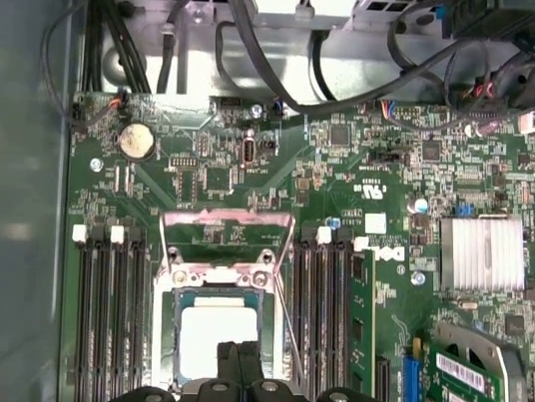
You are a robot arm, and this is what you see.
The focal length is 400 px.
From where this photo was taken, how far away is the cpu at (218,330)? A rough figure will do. Around 22 cm.
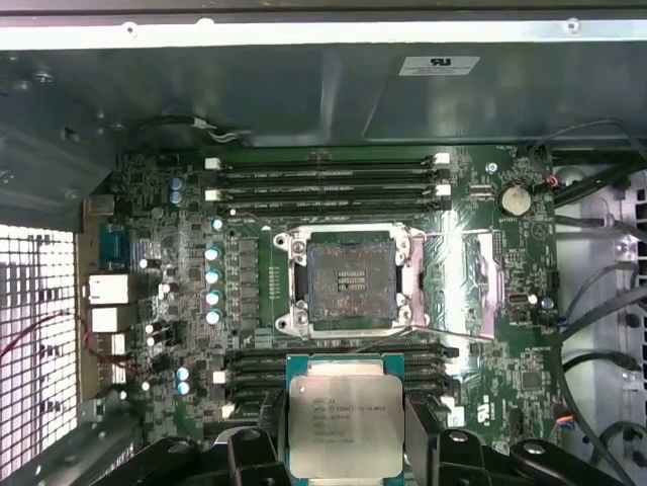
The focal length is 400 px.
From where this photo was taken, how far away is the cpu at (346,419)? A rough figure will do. Around 15 cm.
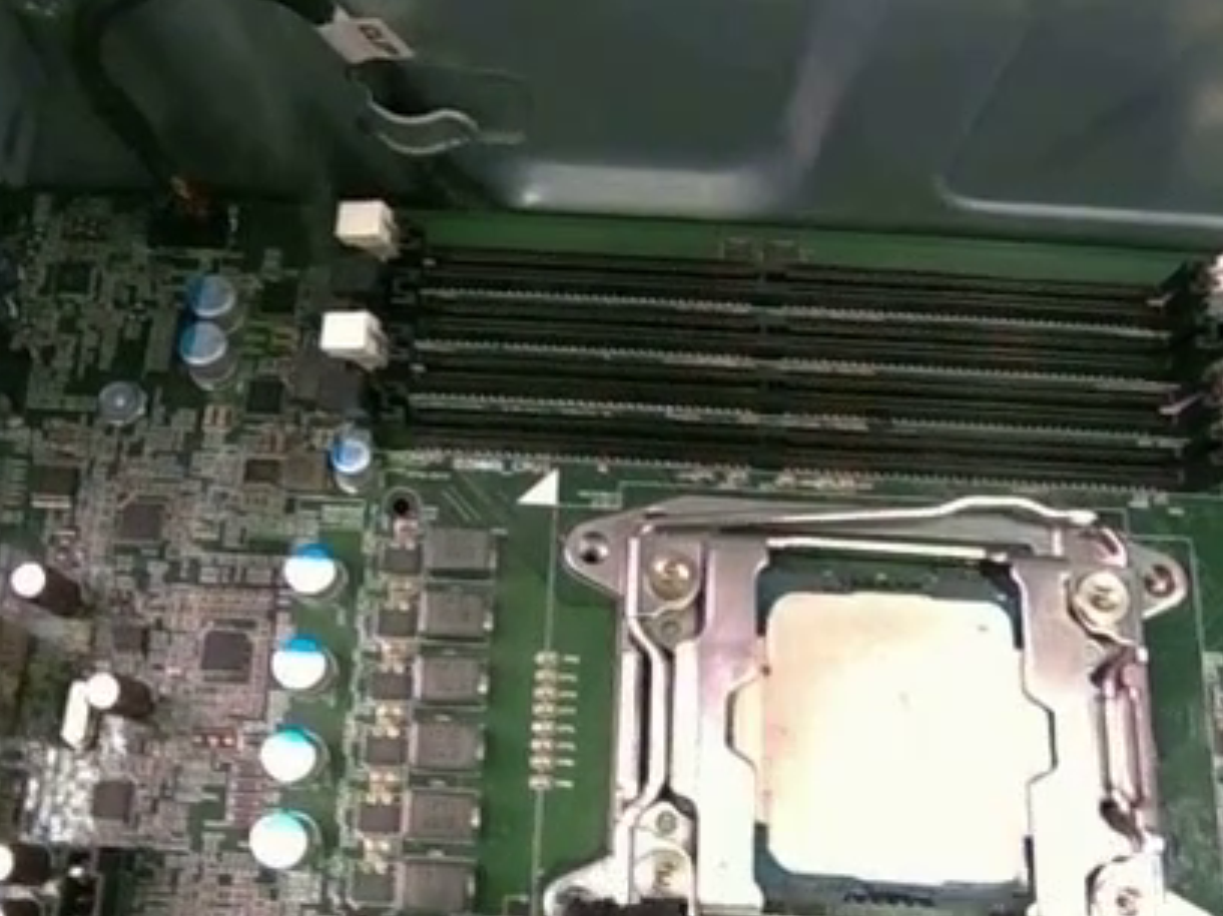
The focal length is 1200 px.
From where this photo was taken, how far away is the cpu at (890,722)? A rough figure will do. Around 18 cm.
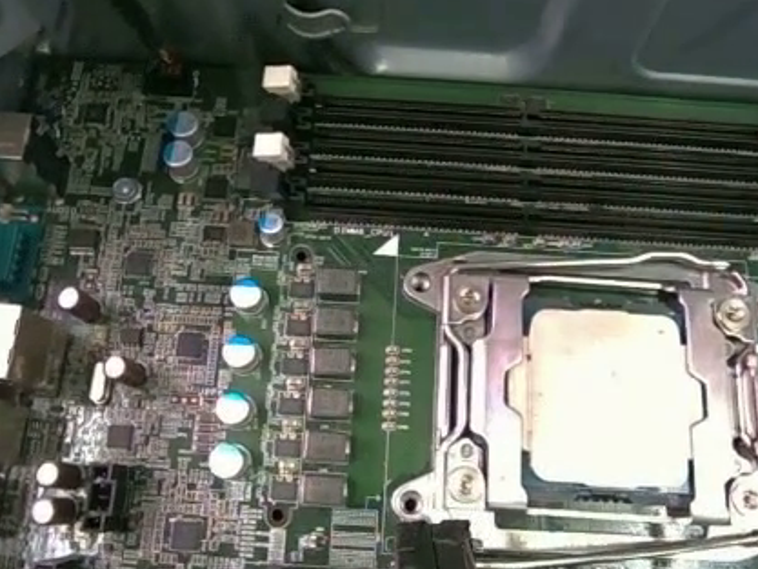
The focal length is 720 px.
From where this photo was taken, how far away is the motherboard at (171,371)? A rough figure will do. Around 19 cm.
